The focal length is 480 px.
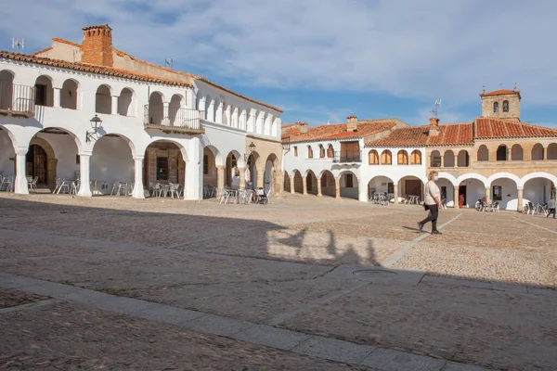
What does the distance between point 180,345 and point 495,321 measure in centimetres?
308

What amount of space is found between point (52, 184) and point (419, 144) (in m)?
28.5

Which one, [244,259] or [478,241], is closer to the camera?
[244,259]

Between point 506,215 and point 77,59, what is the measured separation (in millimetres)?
26962

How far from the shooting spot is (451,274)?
7.25 meters

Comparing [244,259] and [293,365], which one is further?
[244,259]

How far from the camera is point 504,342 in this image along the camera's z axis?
4125 millimetres

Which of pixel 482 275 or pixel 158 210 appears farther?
pixel 158 210

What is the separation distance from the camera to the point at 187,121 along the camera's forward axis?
82.9 feet

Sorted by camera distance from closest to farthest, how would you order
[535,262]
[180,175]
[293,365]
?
[293,365] < [535,262] < [180,175]

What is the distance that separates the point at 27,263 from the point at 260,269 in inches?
130

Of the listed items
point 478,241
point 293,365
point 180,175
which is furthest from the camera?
point 180,175

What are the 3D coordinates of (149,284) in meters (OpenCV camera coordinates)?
(-1.58, 1.22, 5.95)

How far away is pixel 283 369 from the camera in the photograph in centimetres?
335

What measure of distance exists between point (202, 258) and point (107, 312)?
339cm

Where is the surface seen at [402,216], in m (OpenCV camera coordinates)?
(5.27, 1.32, 20.55)

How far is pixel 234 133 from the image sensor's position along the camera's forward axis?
29.8m

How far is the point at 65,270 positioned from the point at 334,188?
4107 cm

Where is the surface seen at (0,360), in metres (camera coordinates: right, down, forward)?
(-1.92, 1.21, 3.33)

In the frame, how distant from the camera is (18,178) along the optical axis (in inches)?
805

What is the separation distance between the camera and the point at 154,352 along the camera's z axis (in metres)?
3.57

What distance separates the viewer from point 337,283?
6.46 meters

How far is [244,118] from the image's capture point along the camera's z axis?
31766 millimetres
